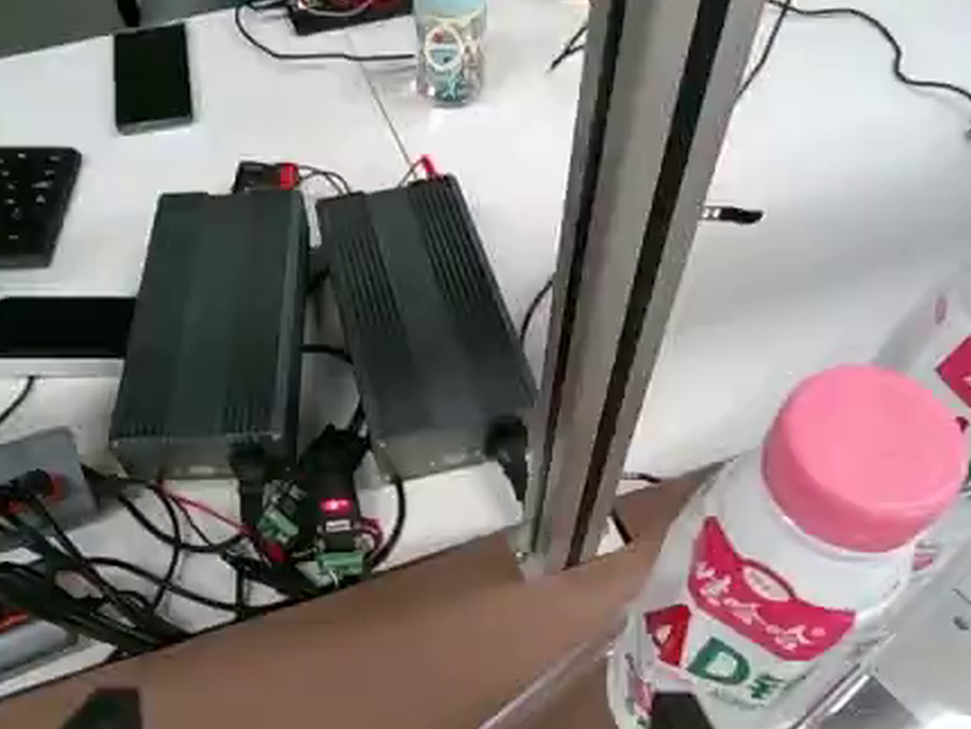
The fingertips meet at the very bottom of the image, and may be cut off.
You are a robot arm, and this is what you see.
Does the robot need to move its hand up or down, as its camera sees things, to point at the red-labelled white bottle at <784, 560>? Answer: up
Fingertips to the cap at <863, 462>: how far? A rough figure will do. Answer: about 11 centimeters
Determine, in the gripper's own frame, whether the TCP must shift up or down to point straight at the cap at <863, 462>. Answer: up
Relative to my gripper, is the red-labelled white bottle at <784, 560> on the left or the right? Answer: right
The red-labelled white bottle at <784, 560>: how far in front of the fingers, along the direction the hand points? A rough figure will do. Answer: about 6 centimeters
